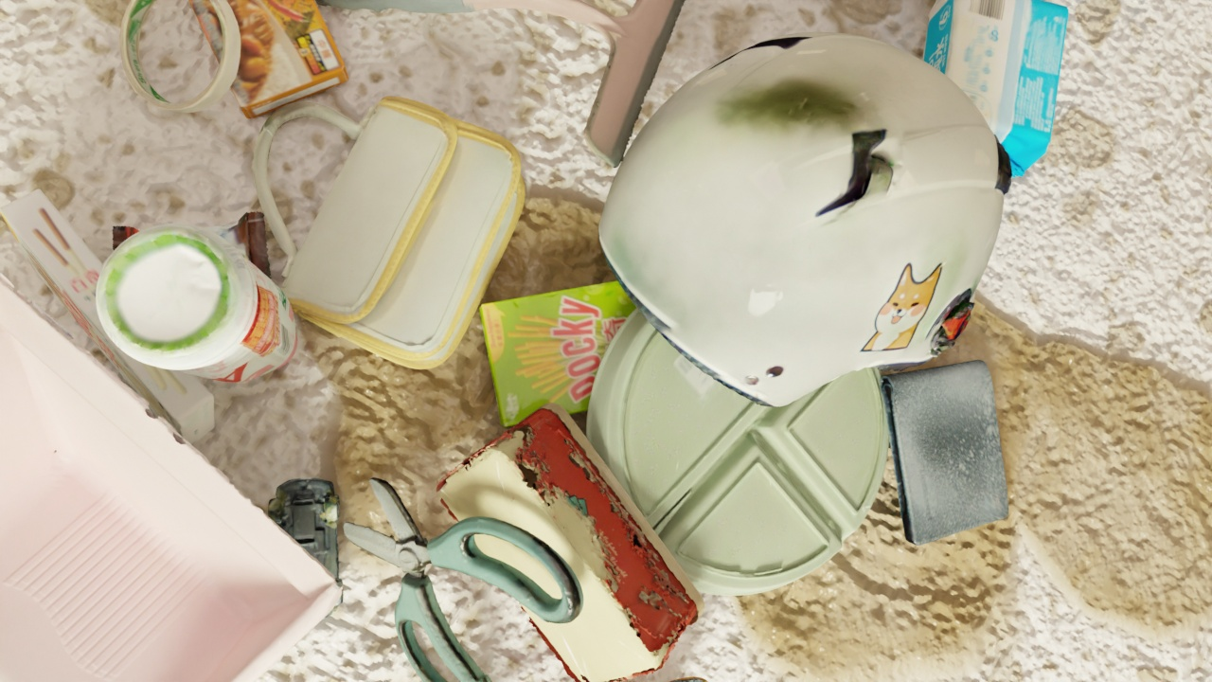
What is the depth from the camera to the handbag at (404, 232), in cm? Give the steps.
Edge pixels: (255, 188), (525, 188)
Actual size parallel to the image plane ≈ 17.8 cm
Size in the image = 525 - 255 = 270 px
Focal length ≈ 870 px
Depth = focal length · actual size / size in the image = 870 · 17.8 / 270 = 57.4 cm
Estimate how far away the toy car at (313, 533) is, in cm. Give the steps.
Edge pixels: (267, 508), (341, 583)
Actual size parallel to the image plane ≈ 6.8 cm
Size in the image = √((341 - 267)² + (583 - 508)²) = 105 px
Depth = focal length · actual size / size in the image = 870 · 6.8 / 105 = 56.3 cm
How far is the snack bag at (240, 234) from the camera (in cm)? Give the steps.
Edge pixels: (112, 227), (268, 254)
Actual size parallel to the image plane ≈ 10.2 cm
Size in the image = √((268 - 112)² + (254 - 227)²) = 158 px
Depth = focal length · actual size / size in the image = 870 · 10.2 / 158 = 56.2 cm
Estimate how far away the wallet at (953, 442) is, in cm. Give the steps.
Edge pixels: (934, 368), (959, 532)
Actual size parallel to the image plane ≈ 11.9 cm
Size in the image = √((959 - 934)² + (532 - 368)²) = 166 px
Depth = focal length · actual size / size in the image = 870 · 11.9 / 166 = 62.4 cm
